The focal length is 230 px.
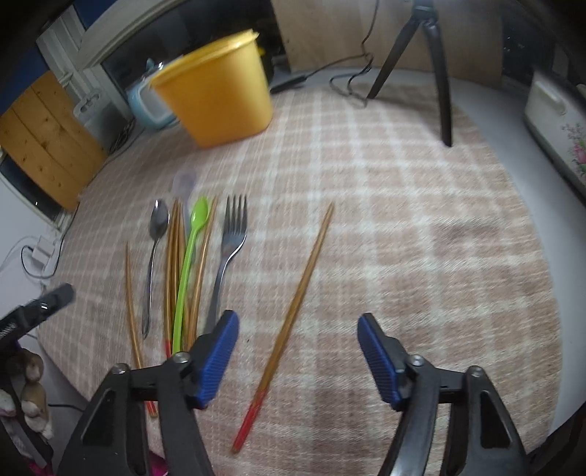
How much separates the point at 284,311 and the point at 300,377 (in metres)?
0.052

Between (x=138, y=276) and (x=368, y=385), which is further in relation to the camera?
(x=138, y=276)

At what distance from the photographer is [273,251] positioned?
0.194m

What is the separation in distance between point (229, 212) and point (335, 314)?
143 mm

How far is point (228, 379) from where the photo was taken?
15.3 cm

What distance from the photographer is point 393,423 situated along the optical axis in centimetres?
11.3

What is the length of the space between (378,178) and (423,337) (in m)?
0.152

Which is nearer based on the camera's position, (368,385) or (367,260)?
(368,385)

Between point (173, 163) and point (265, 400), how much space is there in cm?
35.6

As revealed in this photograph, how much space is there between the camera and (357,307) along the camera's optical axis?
0.516 feet

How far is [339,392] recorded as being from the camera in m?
0.134

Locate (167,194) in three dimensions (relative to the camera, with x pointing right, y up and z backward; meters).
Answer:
(-0.179, 0.084, -0.273)

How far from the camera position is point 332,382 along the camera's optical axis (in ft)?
0.453

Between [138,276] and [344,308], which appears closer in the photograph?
[344,308]

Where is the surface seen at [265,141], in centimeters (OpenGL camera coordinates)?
(-3.9, 15.1, -27.0)

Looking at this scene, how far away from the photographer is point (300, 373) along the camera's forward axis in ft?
0.477

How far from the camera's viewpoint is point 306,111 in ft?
0.941

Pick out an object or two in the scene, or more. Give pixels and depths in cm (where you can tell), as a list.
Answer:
- floral white pot [560, 128]
- tripod [439, 73]
- wooden board [47, 135]
- pale blue kettle [147, 102]: 33.9 cm
- lone red-tipped chopstick [293, 318]: 16.4 cm
- tub [220, 99]: 21.8 cm
